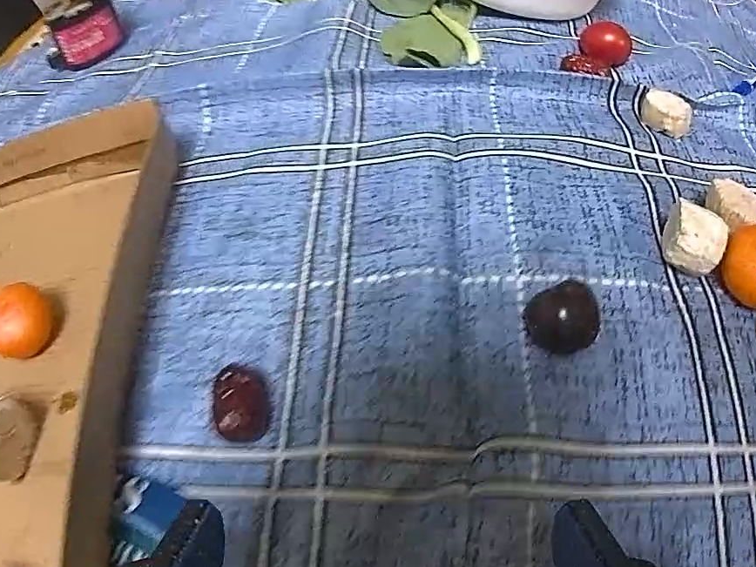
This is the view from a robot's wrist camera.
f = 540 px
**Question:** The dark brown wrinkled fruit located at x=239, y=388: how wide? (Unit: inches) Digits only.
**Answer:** 0.7

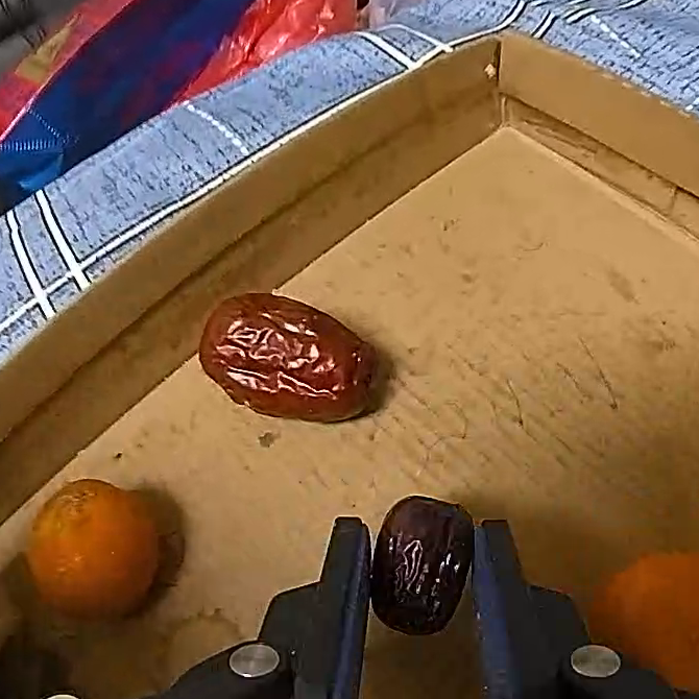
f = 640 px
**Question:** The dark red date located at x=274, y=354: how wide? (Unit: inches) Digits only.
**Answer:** 1.1

